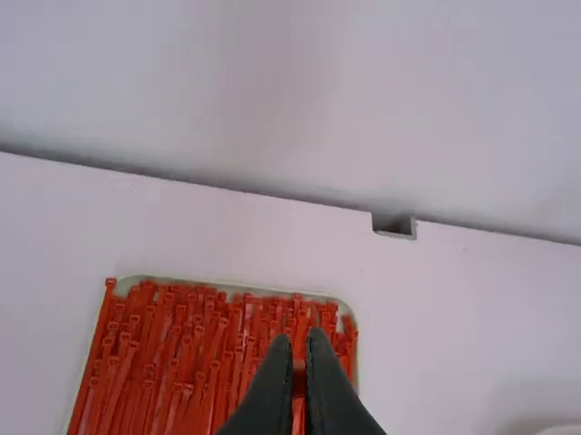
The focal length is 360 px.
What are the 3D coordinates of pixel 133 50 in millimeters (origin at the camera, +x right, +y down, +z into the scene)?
(-136, -142, 291)

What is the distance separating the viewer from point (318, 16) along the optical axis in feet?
0.861

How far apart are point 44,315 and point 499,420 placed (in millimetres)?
499

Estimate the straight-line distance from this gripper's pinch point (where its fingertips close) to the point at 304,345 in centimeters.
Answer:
29.1

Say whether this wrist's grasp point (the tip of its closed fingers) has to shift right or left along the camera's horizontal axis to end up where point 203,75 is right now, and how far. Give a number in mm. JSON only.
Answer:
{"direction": "left", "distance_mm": 84}

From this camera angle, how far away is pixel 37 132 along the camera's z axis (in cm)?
38.3

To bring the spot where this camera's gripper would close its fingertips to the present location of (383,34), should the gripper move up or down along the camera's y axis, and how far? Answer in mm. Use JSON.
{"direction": "up", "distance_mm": 179}

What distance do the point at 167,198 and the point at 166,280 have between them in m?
0.100

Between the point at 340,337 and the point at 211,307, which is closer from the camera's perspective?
the point at 211,307

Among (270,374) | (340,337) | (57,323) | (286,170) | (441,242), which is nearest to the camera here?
(270,374)

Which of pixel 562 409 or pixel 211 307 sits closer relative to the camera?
pixel 211 307

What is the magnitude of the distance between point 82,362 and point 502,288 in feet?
1.674

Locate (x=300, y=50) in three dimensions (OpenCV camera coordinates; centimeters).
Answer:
(0.2, -14.0, 28.8)

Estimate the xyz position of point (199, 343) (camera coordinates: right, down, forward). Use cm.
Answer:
(-9.7, 12.0, 34.4)

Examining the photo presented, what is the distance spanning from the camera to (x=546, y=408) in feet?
1.411

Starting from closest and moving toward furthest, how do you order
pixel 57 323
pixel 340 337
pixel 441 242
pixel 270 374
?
pixel 270 374, pixel 57 323, pixel 340 337, pixel 441 242

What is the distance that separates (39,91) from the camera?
33.1 cm

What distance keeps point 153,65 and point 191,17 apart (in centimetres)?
6.2

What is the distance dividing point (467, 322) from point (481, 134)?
0.777 ft

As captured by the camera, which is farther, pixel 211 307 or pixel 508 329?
pixel 508 329

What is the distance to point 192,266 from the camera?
0.384 meters

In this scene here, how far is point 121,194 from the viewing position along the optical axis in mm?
396

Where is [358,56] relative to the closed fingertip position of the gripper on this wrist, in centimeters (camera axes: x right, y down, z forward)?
(4.9, -17.1, 19.7)

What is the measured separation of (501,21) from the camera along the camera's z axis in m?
0.259

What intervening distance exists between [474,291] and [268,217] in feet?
0.961

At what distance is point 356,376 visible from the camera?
37.7 cm

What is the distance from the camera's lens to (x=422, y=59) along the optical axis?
0.953 feet
